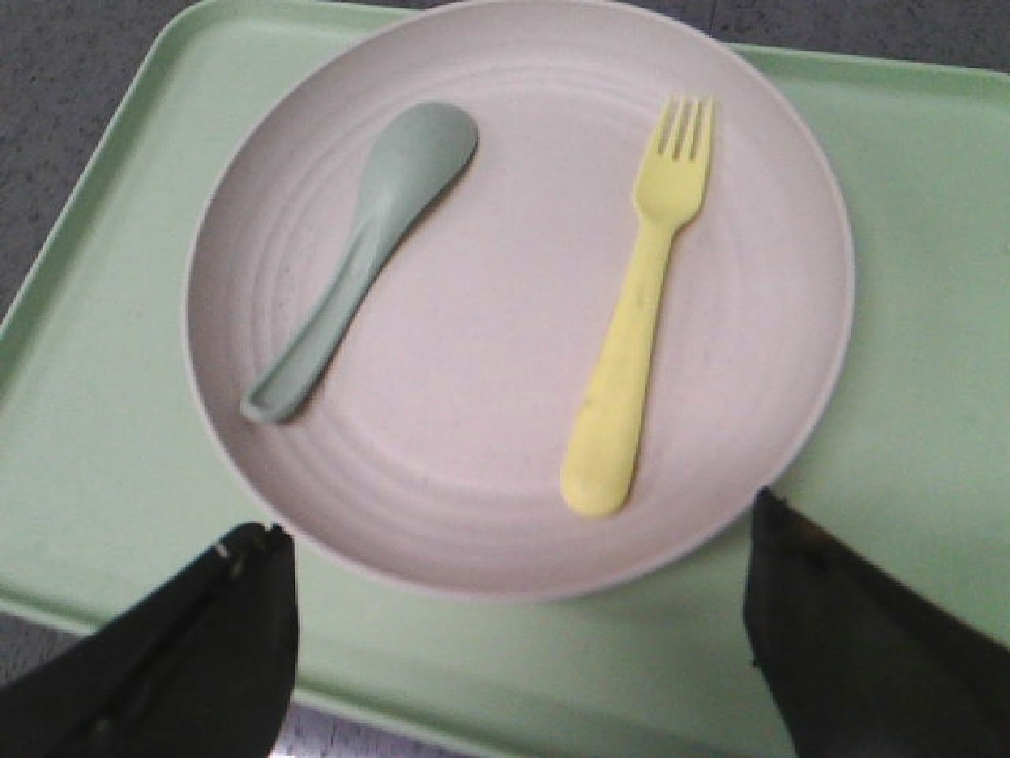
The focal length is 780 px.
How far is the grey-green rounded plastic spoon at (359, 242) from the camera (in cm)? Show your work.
Physical size ≈ 14.6 cm
Endpoints: (242, 413), (453, 106)
Size in pixels = √((453 − 242)² + (413 − 106)²) = 373 px
Distance = focal length × physical size ÷ size in pixels = 780 × 14.6 ÷ 373 = 30.5 cm
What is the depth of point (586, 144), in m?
0.310
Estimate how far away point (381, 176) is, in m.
0.299
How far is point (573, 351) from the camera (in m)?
0.278
